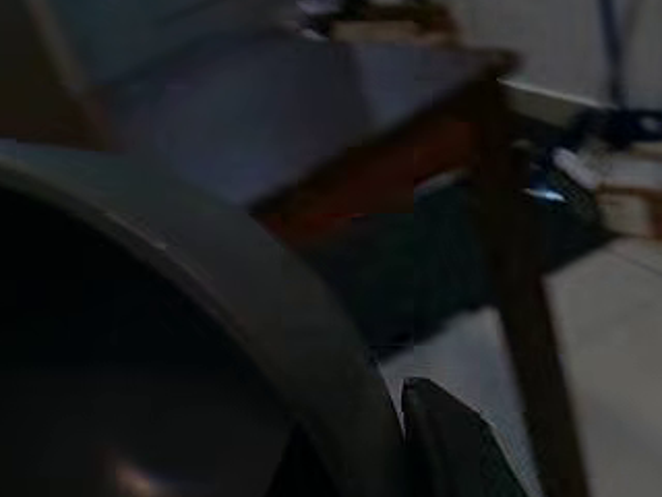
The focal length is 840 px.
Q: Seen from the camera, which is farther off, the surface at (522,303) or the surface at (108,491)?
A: the surface at (522,303)
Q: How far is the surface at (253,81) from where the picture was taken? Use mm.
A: 869 mm
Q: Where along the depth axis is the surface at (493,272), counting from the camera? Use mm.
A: 749 mm
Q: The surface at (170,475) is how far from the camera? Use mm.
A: 139 mm
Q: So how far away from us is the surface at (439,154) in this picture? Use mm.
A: 651 mm
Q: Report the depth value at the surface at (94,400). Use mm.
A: 138 mm
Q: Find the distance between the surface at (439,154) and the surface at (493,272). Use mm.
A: 150 mm
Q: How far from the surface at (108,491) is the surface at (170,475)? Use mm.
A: 11 mm
